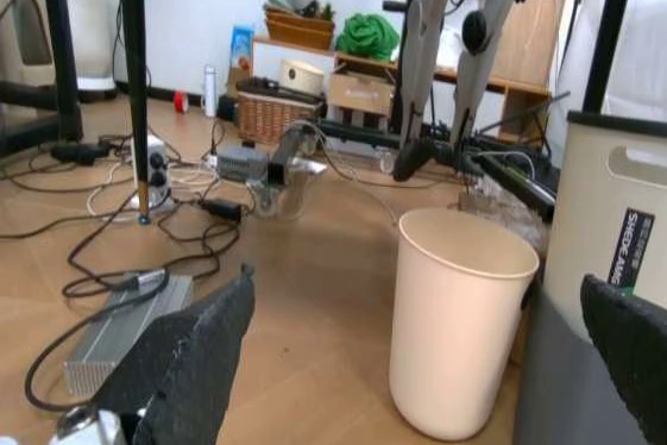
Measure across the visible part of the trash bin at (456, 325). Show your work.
Actual span ≈ 18.8 cm
Opposite edges: (394, 321), (515, 329)
Span in pixels = √((515 - 394)² + (329 - 321)²) = 121 px
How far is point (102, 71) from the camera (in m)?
2.155
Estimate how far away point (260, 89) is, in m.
1.967
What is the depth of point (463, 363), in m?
0.576
